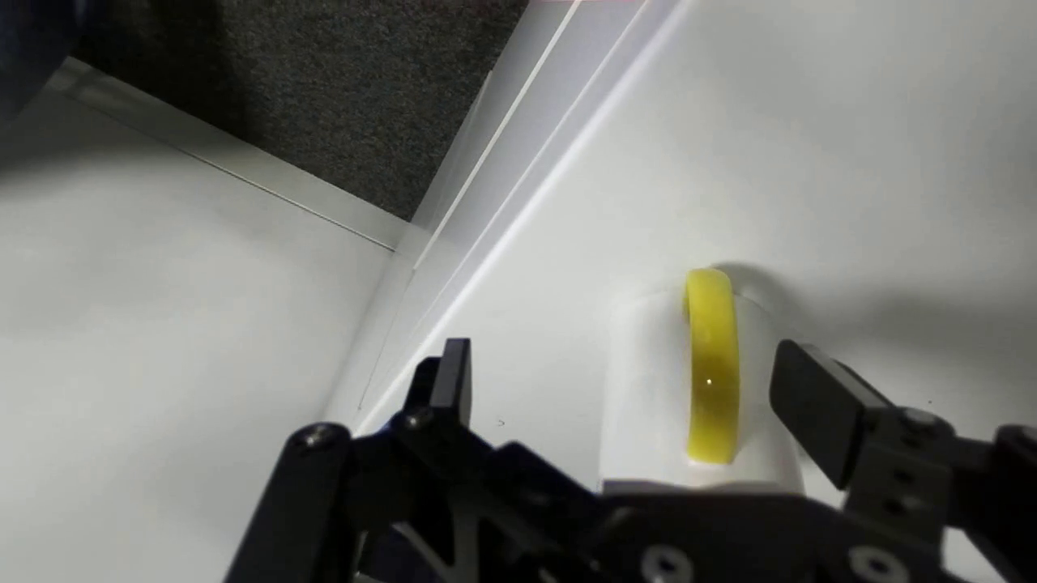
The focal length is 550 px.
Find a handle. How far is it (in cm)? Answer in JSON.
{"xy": [713, 368], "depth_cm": 18.3}
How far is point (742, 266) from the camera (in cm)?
23.8
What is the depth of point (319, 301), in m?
1.300
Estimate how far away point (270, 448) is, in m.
1.135
